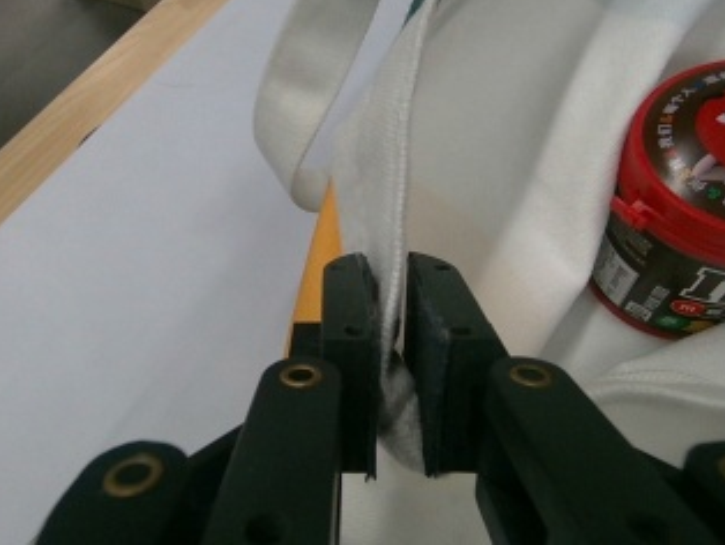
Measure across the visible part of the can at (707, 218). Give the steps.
Real size: about 8.2 cm
Edges: (707, 65), (707, 326)
Apparent size = 326 - 65 = 261 px
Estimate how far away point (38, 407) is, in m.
0.230
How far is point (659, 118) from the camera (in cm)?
14.5
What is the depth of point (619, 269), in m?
0.170
